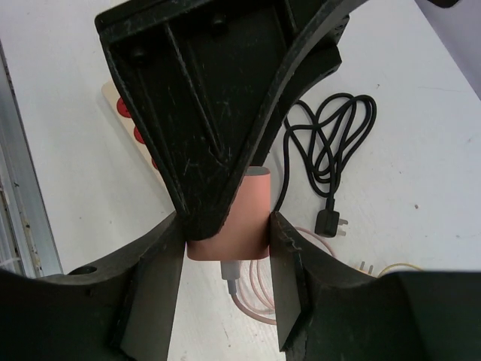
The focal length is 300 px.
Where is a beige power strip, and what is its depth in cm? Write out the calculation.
Location: (109, 90)
Endpoints: (105, 83), (151, 171)
Apparent size = √((151 - 105)² + (171 - 83)²) = 99 px
True size ≈ 13.4 cm
Distance = focal length × true size / apparent size = 300 × 13.4 / 99 = 40.6 cm
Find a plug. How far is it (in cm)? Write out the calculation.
Location: (328, 222)
Endpoints: (328, 237), (334, 211)
Apparent size = √((334 - 328)² + (237 - 211)²) = 27 px
True size ≈ 3.5 cm
Distance = focal length × true size / apparent size = 300 × 3.5 / 27 = 38.9 cm
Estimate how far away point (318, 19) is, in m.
0.10
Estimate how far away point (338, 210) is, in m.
0.42
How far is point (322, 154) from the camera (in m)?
0.43
